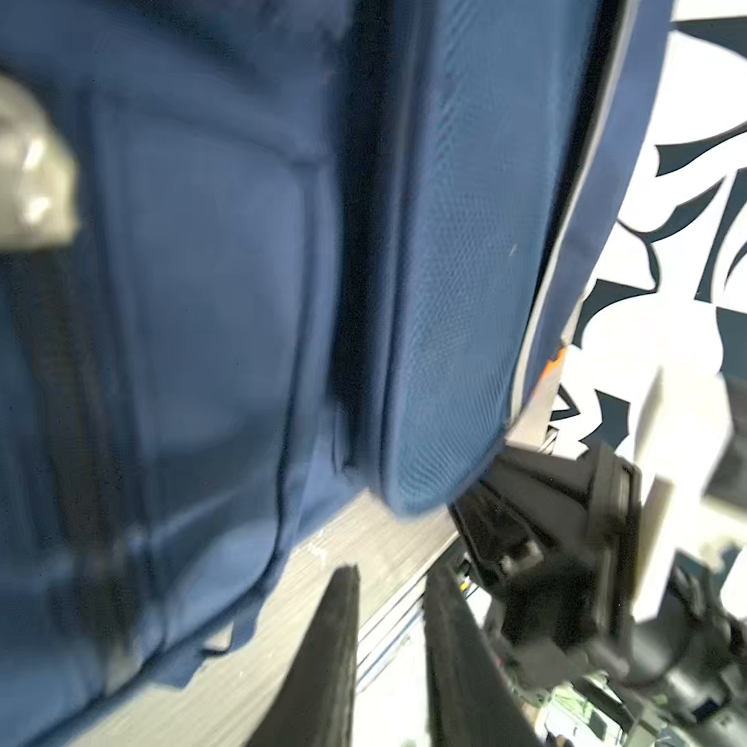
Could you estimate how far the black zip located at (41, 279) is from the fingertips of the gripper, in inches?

3.3 inches

